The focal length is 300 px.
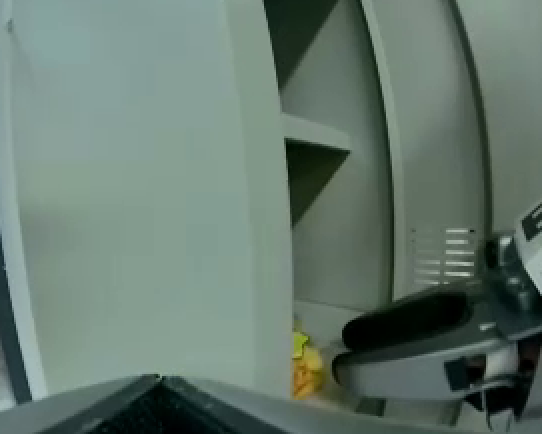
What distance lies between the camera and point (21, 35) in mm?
266

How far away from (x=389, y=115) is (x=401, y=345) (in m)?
0.242

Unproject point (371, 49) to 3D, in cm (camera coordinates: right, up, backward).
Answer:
(12.3, 18.6, -33.7)

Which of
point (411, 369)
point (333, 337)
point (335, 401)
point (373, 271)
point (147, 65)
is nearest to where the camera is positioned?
point (147, 65)

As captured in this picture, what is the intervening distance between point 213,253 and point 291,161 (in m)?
0.310

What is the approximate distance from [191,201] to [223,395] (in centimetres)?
7.9

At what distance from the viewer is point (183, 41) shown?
0.125m

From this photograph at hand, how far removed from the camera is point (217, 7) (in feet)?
0.336

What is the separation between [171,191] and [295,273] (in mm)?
322

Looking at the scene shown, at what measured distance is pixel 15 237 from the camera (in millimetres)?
408

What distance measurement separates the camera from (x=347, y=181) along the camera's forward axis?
0.381m

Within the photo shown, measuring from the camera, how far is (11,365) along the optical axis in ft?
1.546

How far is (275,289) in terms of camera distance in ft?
0.387

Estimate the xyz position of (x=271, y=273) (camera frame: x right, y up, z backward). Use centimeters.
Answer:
(0.0, -2.1, -11.6)

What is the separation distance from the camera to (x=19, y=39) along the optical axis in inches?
10.83

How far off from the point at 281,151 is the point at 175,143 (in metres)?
0.048

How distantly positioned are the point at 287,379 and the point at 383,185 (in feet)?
0.905

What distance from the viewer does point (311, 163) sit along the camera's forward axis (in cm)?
40.3

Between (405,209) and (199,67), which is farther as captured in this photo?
(405,209)

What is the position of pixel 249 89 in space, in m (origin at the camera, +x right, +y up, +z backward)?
(-0.006, 0.047, -0.108)

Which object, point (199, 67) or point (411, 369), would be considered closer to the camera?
point (199, 67)

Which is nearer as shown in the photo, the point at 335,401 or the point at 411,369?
the point at 411,369

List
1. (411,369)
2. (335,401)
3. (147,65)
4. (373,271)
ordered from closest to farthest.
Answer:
(147,65) → (411,369) → (335,401) → (373,271)
